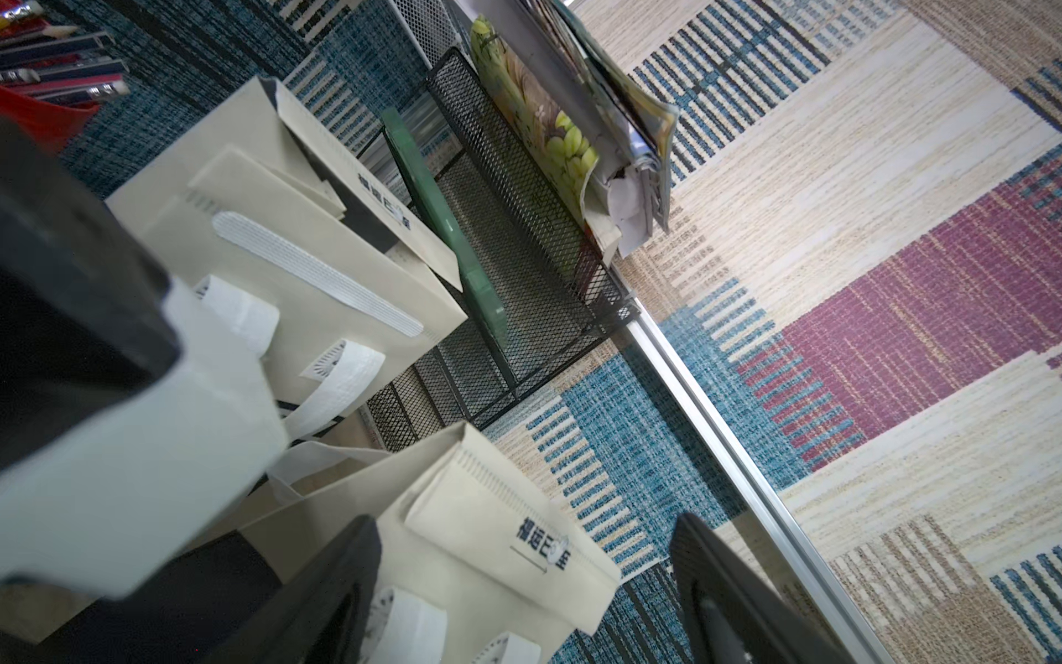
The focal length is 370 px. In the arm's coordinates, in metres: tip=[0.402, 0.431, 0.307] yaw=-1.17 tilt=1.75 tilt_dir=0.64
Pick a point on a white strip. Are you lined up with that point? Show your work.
White strip: pixel (234, 227)
Where the gripper would land if lowered straight down: (389, 640)
Gap right in the image: about -0.116 m
Gap up in the image: about 0.035 m
Image right, in the arm's axes = (cos(yaw), sin(yaw)) = (cos(-1.17), sin(-1.17)) = (0.390, -0.921)
Image up, in the arm's axes = (-sin(yaw), cos(yaw)) = (0.921, 0.390)
Move = gap right * image right + gap up * image up = -0.116 * (0.390, -0.921) + 0.035 * (0.921, 0.390) = (-0.013, 0.120) m
New position = tip + move = (0.402, 0.431) + (-0.013, 0.120) = (0.389, 0.551) m
Distance to move = sqrt((-0.013)^2 + 0.120^2) = 0.121 m
Lined up (within 0.02 m)? 0.121 >= 0.02, so no
